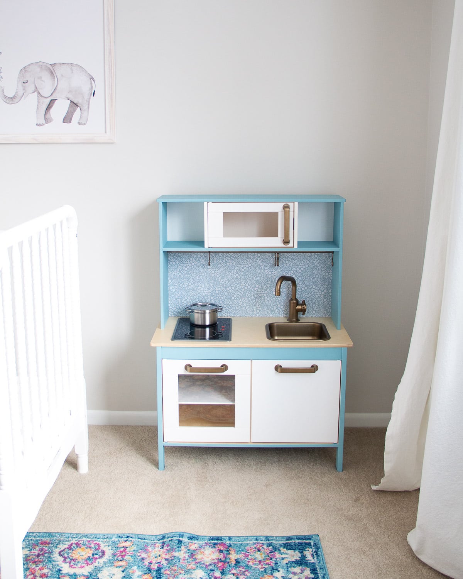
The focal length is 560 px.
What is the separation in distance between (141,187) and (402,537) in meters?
1.92

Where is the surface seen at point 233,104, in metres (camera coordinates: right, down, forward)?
(0.01, -0.89, 2.70)

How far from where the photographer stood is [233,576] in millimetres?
1929

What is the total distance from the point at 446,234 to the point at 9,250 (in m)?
2.32

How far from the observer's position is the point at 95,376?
118 inches

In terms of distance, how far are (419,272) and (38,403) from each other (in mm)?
1904

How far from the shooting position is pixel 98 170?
9.11ft

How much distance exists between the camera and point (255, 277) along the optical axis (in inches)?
111

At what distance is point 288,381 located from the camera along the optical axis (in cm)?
249

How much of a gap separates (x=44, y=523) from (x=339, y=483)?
1235 mm

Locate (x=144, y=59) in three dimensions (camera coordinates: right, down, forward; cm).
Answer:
(-41, -109, 267)

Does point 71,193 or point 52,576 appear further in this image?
point 71,193

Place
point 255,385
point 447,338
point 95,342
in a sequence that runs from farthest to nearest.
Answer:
point 95,342, point 255,385, point 447,338

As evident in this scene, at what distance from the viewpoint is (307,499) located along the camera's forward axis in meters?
2.36

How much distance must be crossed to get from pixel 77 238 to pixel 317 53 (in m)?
1.43

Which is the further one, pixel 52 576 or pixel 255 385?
pixel 255 385

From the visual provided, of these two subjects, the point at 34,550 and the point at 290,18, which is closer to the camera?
the point at 34,550

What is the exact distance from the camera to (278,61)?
266 centimetres

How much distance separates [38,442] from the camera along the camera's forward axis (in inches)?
75.3

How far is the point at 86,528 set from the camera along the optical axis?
7.13 ft

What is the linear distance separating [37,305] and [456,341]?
4.65 ft

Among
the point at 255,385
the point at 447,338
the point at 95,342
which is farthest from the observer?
the point at 95,342

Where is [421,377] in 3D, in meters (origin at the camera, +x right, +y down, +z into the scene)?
(0.72, 0.34, 2.16)
